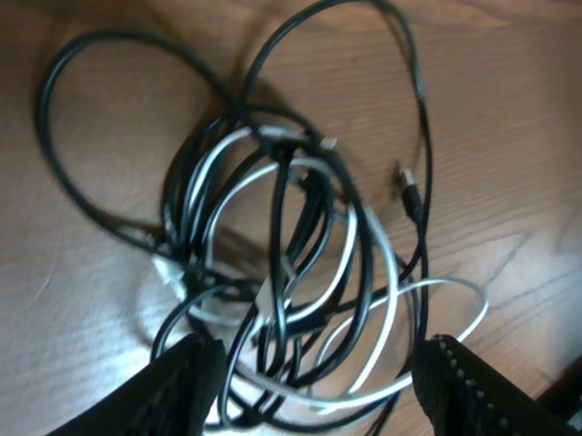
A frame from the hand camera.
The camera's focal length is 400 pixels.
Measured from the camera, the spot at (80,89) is 17 cm away.
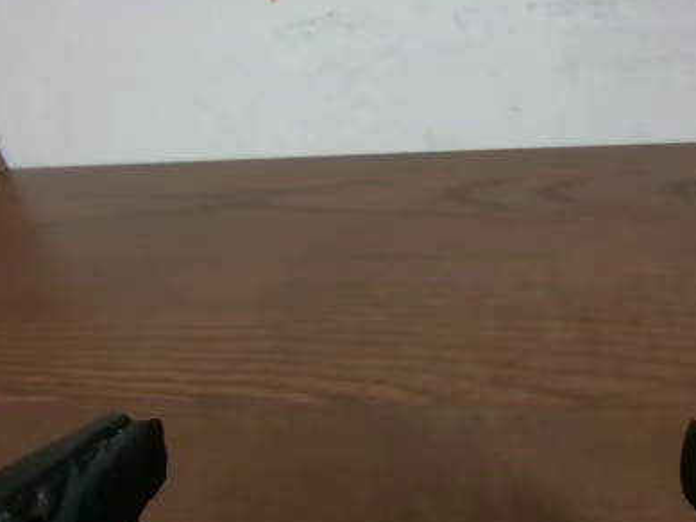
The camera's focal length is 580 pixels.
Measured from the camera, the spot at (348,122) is 61 cm away.
